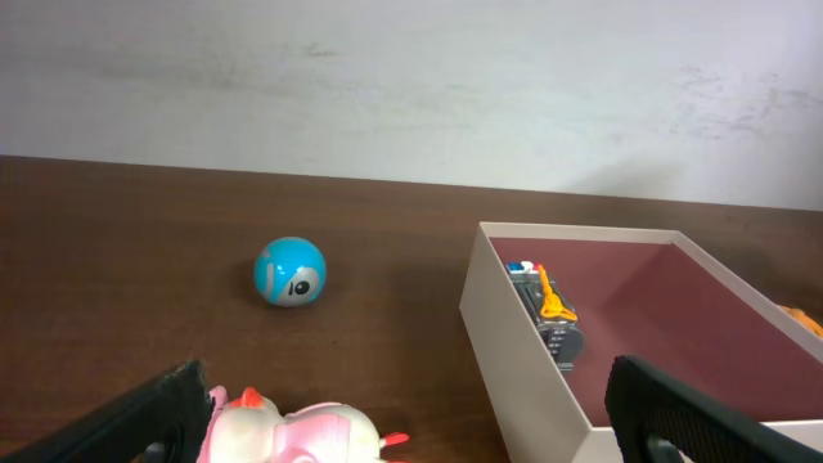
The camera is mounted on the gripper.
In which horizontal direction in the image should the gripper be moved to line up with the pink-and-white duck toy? left
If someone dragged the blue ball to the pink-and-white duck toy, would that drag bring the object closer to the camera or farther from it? closer
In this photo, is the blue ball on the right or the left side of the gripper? left
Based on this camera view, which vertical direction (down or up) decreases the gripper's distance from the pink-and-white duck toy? down
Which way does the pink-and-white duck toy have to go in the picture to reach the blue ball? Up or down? up
